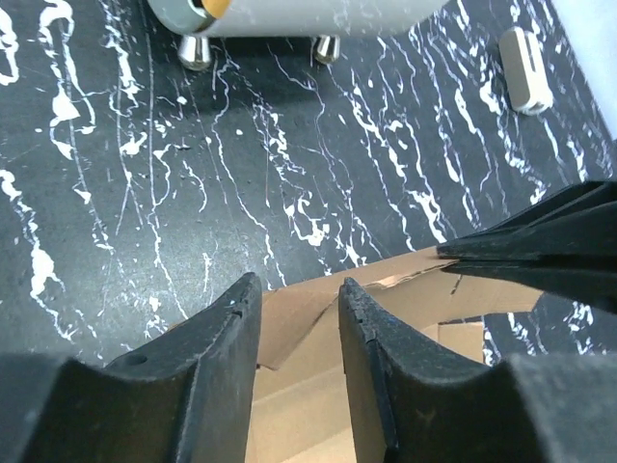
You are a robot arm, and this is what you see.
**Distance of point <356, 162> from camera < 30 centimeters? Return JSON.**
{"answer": false}

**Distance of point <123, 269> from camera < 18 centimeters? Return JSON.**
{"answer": false}

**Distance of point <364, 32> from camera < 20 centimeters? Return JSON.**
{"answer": false}

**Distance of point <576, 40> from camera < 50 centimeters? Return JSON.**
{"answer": false}

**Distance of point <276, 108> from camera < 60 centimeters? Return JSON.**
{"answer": true}

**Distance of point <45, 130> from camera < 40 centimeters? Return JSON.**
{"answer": true}

